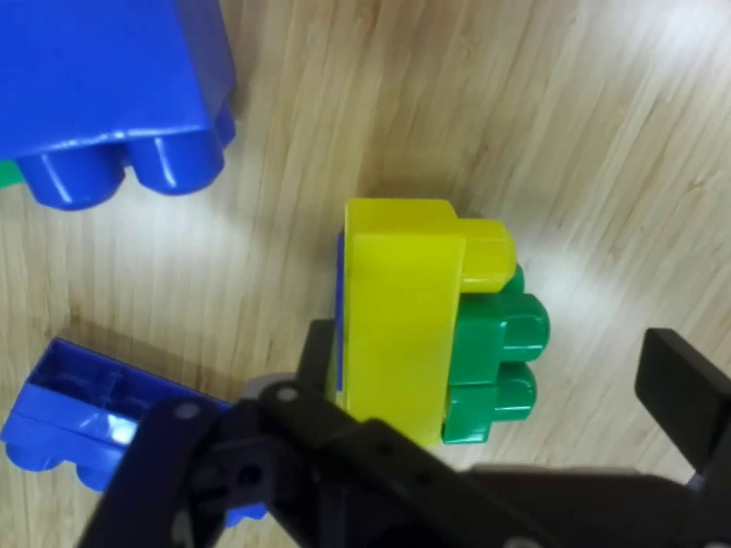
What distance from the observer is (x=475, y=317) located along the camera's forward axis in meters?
0.179

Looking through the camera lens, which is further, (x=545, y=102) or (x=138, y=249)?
(x=138, y=249)

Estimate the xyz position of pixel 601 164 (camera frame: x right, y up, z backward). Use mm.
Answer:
(98, 46, -227)

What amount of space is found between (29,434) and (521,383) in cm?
20.0

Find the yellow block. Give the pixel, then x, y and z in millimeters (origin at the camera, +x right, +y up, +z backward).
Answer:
[403, 320], at (12, -14, -173)

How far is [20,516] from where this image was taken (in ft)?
1.016

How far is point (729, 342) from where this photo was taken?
282 mm

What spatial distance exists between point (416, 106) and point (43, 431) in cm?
20.1

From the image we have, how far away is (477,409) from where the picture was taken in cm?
20.0

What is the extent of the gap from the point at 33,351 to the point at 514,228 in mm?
219

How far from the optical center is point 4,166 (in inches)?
7.20

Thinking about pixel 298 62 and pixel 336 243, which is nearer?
pixel 298 62

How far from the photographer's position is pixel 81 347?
0.252 m

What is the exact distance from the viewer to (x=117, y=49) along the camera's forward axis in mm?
138

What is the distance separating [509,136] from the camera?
0.720ft

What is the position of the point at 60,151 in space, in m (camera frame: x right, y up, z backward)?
(-0.081, 0.033, -0.154)

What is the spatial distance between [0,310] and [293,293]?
12.3cm

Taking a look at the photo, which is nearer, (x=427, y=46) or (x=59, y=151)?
(x=59, y=151)
